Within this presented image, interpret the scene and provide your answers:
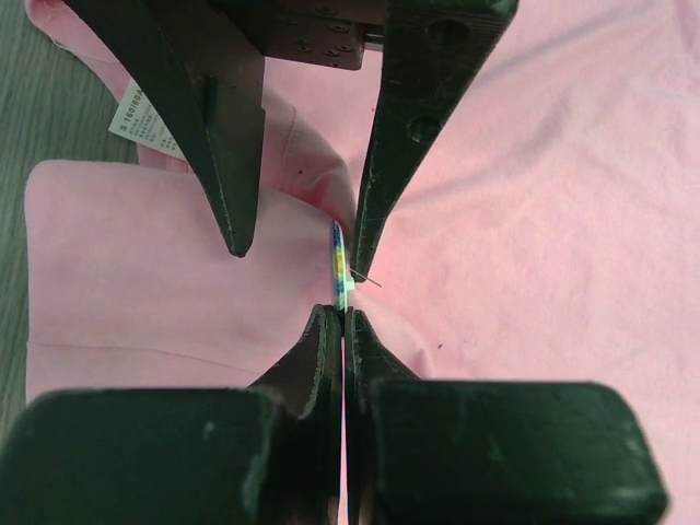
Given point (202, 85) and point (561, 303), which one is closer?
point (202, 85)

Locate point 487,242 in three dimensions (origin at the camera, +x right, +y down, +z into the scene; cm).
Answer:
(8.2, -1.4, 25.9)

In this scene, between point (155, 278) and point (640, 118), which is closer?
point (155, 278)

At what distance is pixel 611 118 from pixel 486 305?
0.538 feet

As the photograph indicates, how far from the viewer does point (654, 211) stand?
293mm

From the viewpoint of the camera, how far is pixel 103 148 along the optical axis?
0.217 metres

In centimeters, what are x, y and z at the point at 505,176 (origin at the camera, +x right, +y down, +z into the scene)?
(9.6, -5.5, 26.7)

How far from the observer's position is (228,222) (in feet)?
0.514

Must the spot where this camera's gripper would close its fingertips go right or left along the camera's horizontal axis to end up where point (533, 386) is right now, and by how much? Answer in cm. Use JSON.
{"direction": "right", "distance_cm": 1.8}

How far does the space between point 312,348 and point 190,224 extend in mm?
140

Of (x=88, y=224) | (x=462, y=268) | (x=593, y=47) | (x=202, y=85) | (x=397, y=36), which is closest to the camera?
(x=397, y=36)

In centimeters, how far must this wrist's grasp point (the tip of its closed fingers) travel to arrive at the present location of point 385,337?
8.8

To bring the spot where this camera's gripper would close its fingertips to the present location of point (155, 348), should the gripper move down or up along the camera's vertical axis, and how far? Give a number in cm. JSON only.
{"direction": "down", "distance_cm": 2.2}

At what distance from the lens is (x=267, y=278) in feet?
0.726

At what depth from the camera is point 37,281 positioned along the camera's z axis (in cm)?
19.6

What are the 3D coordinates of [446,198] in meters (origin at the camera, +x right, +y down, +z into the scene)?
(0.057, -0.039, 0.255)

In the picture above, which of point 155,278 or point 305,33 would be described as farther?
point 155,278

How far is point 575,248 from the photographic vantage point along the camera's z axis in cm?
27.4

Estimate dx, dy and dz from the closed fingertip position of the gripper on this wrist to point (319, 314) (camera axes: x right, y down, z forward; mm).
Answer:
(-6, -3, -14)

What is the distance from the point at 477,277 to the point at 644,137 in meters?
0.168

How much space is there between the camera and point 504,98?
27.3 cm

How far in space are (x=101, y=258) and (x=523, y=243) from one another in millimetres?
235

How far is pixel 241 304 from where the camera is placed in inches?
8.62

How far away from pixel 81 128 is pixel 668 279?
37.0 centimetres

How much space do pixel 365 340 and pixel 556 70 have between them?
267 mm

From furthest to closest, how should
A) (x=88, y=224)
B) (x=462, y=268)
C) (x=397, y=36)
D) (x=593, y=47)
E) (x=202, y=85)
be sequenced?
(x=593, y=47) → (x=462, y=268) → (x=88, y=224) → (x=202, y=85) → (x=397, y=36)

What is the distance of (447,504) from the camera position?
2.9 centimetres
